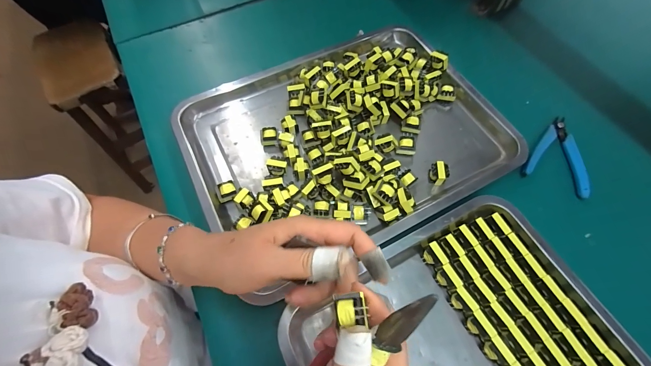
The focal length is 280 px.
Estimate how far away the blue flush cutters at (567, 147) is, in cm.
37.2
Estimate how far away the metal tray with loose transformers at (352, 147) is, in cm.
36.8
